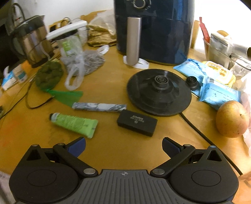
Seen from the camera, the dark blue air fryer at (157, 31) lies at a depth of 10.0 inches.
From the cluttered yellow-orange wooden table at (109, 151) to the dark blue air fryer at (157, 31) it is 12.0 inches.
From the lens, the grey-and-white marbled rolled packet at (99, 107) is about 9.4 inches away.
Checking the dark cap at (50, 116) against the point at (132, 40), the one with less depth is the dark cap at (50, 116).
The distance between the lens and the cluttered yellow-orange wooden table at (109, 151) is 7.4 inches.
